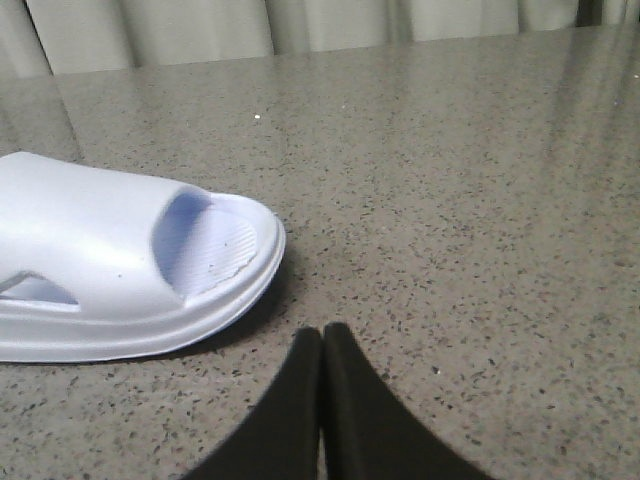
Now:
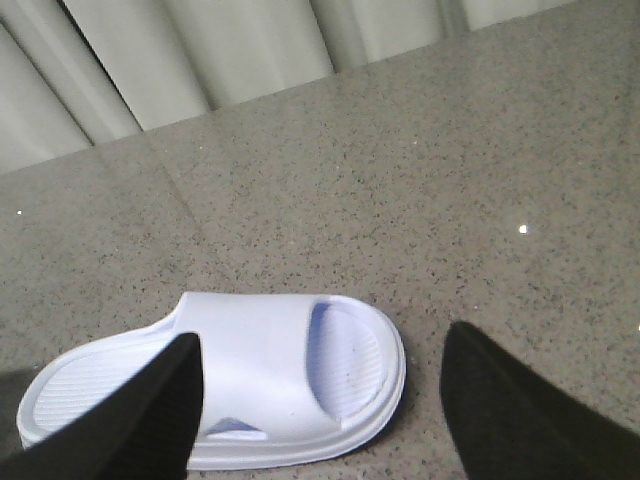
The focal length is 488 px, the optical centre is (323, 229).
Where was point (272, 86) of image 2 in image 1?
[206, 54]
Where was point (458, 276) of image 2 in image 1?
[365, 205]
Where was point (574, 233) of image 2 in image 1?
[493, 181]
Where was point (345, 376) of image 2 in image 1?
[207, 266]
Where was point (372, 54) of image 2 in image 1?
[316, 46]
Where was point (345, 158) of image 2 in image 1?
[267, 111]
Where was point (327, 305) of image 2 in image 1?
[206, 204]
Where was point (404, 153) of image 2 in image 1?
[330, 112]
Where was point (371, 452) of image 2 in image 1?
[220, 353]
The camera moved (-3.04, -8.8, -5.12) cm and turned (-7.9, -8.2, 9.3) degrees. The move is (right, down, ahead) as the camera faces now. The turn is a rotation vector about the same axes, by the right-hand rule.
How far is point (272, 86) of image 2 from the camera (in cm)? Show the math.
In image 1: (206, 54)
Lens distortion: small
With the camera's turn undone = (206, 54) rotated by (7.9, 8.2, -9.3) degrees = (240, -3)
Shift in y = -3 − 86 = -89 px
Pixels from centre = -3 − 229 = -232 px
Depth = (focal length × move down − pixels from centre × move ahead) ÷ shift = (488 × (-8.8) − (-232) × (-5.12)) ÷ (-89) = (-4294.4 − 1187.84) ÷ (-89) = -5482.24 ÷ (-89) = 61.6 cm
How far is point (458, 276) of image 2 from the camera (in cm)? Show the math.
In image 1: (365, 205)
Lens distortion: small
With the camera's turn undone = (365, 205) rotated by (7.9, 8.2, -9.3) degrees = (428, 123)
Shift in y = 123 − 276 = -153 px
Pixels from centre = 123 − 229 = -106 px
Depth = (focal length × move down − pixels from centre × move ahead) ÷ shift = (488 × (-8.8) − (-106) × (-5.12)) ÷ (-153) = (-4294.4 − 542.72) ÷ (-153) = -4837.12 ÷ (-153) = 31.6 cm
